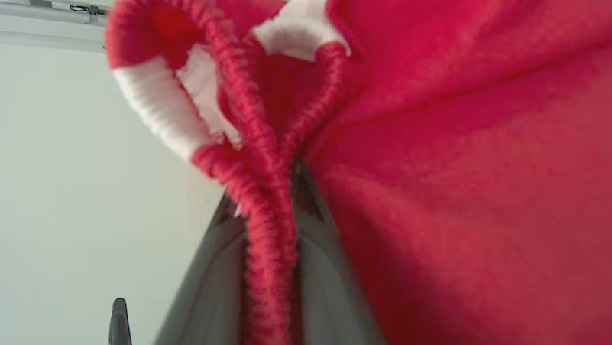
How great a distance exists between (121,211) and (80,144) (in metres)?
0.17

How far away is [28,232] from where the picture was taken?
0.67 meters

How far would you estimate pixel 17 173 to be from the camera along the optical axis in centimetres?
66.5

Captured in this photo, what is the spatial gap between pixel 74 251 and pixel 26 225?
0.335 feet

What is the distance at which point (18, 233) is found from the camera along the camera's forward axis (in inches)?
25.81

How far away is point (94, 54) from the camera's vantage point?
0.84 metres

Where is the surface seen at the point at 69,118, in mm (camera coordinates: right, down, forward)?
(-502, -111, 741)

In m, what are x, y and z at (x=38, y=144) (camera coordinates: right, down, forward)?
(-0.536, -0.052, 0.692)

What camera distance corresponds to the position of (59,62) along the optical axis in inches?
30.12

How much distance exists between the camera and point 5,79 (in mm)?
666

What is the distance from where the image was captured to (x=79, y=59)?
0.80m

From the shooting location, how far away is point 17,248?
0.65m

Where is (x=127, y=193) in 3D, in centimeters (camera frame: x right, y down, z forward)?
(-37.4, 4.7, 76.3)

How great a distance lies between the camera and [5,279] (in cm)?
64.2

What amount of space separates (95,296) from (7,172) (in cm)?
29.5

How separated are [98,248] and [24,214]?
15.4 centimetres
